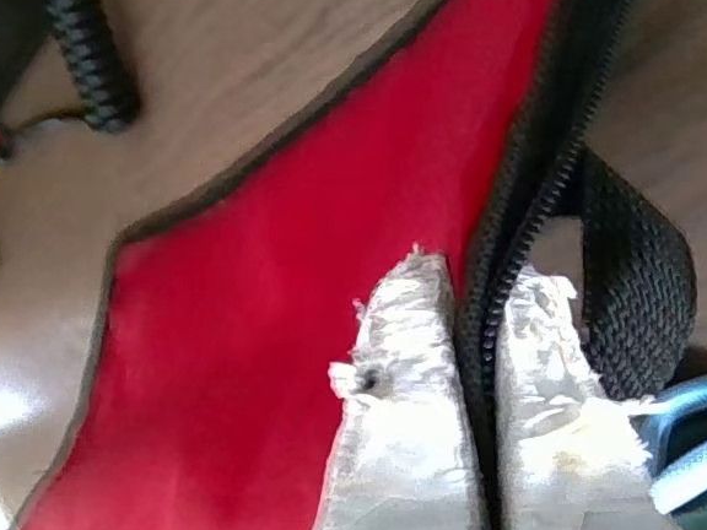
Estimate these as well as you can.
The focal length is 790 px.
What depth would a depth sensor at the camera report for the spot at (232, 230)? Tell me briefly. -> 32.4 centimeters from the camera.
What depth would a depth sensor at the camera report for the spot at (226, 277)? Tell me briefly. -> 31.9 centimeters from the camera.
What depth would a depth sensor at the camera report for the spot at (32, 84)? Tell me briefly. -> 42.1 centimeters from the camera.
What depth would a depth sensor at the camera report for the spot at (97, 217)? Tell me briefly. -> 42.3 centimeters from the camera.
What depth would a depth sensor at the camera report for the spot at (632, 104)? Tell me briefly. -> 21.9 centimeters from the camera.
